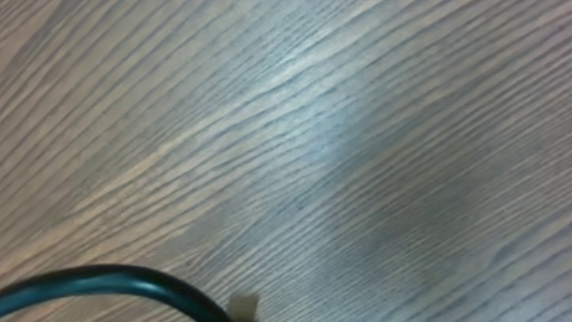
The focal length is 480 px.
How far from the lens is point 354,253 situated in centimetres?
29.7

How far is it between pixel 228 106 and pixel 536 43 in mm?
180

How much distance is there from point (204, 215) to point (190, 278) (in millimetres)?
44

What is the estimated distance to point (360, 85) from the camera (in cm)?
28.9

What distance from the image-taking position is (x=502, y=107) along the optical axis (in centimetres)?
28.0

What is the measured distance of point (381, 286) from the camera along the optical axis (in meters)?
0.30

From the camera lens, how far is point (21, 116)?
31.7cm

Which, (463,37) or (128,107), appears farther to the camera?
(128,107)

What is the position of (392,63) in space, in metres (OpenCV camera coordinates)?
(0.062, -0.057, 0.286)

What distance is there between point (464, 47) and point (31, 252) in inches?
12.39

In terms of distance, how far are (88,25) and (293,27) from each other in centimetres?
13.5

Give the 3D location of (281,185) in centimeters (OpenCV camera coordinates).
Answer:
(-0.3, 1.5, 29.9)

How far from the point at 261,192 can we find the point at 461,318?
145 mm

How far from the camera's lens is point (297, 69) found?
292 mm

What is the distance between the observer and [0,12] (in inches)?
12.33

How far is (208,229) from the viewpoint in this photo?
12.11 inches

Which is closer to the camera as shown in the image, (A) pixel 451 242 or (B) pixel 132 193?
(A) pixel 451 242

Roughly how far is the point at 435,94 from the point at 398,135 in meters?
0.03

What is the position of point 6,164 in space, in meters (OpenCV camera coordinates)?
(-0.197, 0.002, 0.322)

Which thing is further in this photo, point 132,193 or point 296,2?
point 132,193

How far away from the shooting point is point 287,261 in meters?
0.30
